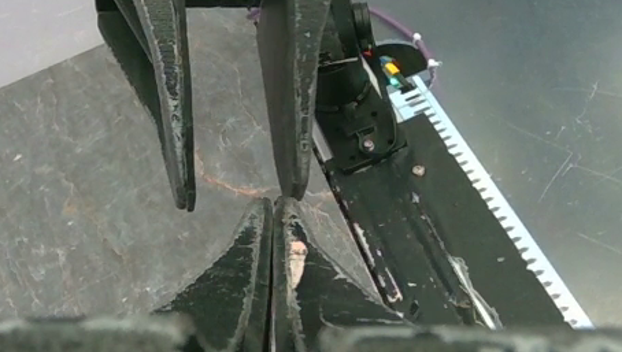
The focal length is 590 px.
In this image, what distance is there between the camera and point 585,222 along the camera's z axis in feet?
1.615

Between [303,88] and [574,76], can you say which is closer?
[303,88]

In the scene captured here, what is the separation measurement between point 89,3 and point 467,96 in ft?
1.682

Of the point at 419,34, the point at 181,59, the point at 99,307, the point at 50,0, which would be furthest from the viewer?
the point at 50,0

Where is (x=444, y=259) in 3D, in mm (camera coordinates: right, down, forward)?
(110, 69, 503)

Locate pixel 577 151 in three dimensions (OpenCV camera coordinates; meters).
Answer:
(0.233, -0.022, 0.530)

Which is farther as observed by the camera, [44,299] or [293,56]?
[44,299]

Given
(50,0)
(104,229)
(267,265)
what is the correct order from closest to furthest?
(267,265), (104,229), (50,0)

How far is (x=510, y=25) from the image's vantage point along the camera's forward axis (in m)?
0.633

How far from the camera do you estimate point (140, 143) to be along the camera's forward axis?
0.661 m

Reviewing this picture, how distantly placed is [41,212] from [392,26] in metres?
0.441

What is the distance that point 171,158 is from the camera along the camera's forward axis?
0.149 metres

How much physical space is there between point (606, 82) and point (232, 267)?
0.557 metres

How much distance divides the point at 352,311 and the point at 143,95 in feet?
0.380

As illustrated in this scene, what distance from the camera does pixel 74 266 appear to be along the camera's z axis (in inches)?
22.98

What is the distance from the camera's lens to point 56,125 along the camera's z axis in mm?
710

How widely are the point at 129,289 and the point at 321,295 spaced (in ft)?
1.658

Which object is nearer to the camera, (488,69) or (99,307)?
(99,307)

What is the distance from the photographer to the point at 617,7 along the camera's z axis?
24.14 inches

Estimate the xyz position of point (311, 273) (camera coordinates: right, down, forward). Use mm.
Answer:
(0, 16, 97)

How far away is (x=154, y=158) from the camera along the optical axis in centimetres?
64.2

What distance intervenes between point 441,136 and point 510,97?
3.07 inches

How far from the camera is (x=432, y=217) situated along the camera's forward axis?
0.525m
